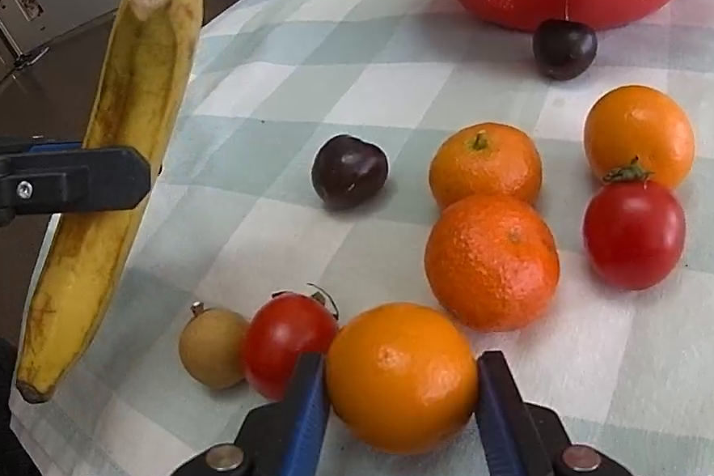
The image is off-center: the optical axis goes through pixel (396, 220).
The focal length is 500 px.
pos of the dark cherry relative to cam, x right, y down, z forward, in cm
(-1.9, -2.5, 18.3)

